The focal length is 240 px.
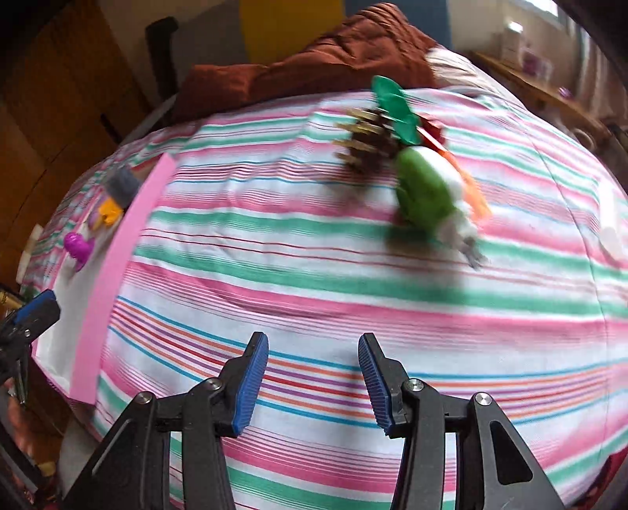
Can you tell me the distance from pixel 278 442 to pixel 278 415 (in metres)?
0.017

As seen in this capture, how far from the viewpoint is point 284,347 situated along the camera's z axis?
13.7 cm

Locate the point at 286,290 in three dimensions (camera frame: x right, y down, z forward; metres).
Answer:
(-0.017, 0.011, 0.156)

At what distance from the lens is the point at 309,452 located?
4.12 inches

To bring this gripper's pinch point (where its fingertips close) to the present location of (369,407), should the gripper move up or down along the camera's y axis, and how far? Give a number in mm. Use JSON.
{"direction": "down", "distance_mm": 35}

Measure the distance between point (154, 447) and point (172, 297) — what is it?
13.8 centimetres

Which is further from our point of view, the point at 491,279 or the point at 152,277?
the point at 152,277

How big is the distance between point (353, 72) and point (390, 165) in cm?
22.4

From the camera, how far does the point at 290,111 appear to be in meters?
0.289

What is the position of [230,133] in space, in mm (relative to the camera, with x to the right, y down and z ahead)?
(-115, -199, 285)

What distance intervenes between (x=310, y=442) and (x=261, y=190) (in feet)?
0.652

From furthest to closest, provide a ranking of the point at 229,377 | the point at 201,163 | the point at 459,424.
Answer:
the point at 201,163
the point at 229,377
the point at 459,424

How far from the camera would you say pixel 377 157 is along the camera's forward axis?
17.2 centimetres

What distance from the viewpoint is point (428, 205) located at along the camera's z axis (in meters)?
0.132

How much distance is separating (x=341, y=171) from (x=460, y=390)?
0.198 meters

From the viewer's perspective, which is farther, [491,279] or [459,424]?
[491,279]

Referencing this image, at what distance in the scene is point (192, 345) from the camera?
0.144 m

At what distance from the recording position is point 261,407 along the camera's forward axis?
121 millimetres

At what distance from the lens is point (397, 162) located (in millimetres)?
148

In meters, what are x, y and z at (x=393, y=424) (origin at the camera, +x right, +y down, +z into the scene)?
(0.026, 0.047, 0.063)

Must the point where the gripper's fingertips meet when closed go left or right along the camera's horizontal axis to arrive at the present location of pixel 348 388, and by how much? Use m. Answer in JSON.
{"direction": "right", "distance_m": 0.019}

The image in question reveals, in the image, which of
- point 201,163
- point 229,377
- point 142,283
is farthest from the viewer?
point 201,163

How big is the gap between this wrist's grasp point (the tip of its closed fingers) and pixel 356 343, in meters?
0.024

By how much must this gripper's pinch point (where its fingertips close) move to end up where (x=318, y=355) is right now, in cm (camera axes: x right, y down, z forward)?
(0.3, 1.0, 0.3)

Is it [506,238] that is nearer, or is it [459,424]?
[459,424]

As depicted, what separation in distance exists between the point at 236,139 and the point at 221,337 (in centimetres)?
25.8

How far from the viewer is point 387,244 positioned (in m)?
0.162
